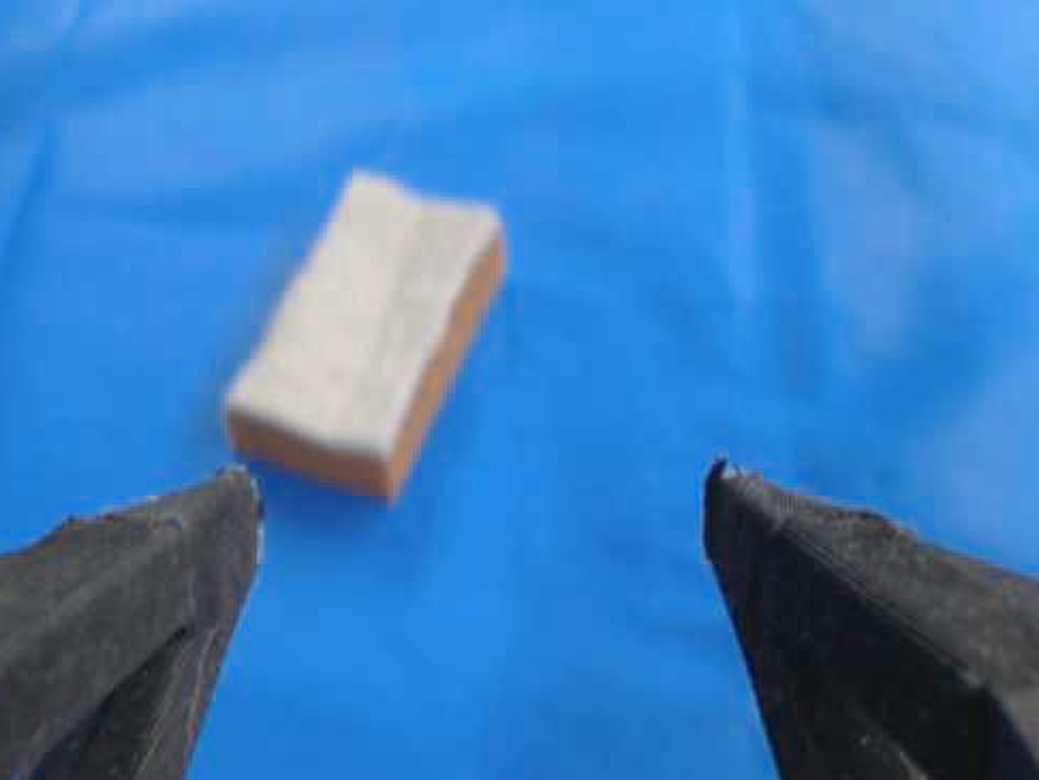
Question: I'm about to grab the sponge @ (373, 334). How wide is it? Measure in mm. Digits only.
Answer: 63

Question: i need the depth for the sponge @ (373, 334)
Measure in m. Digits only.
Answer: 0.440

